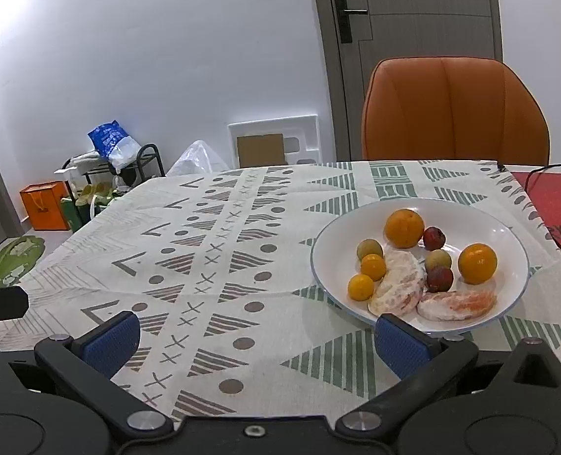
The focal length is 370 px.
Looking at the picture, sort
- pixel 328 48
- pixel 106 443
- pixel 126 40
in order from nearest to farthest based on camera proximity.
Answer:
pixel 106 443 → pixel 328 48 → pixel 126 40

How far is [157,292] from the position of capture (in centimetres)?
38.2

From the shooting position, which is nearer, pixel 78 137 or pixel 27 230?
pixel 78 137

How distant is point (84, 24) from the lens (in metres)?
1.68

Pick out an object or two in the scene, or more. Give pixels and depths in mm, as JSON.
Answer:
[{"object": "orange chair", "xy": [455, 109], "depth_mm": 780}, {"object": "white plate", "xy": [506, 242], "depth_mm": 313}]

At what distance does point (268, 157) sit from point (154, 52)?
2.804 ft

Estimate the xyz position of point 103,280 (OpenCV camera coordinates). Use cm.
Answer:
(-21.4, 6.5, 40.7)

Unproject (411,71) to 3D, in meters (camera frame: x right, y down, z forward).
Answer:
(0.311, -0.363, 0.768)

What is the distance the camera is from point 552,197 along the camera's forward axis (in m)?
0.44

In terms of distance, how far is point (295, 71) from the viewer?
5.496 ft

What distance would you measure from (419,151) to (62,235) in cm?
236.4

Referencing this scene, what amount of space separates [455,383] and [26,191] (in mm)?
2855

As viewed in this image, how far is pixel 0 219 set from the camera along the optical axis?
2285 millimetres

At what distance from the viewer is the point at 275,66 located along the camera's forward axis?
1678 millimetres

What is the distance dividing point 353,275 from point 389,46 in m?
1.53

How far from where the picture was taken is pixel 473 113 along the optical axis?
76.7cm

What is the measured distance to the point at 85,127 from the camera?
6.650 ft

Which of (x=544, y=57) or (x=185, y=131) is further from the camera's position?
(x=185, y=131)
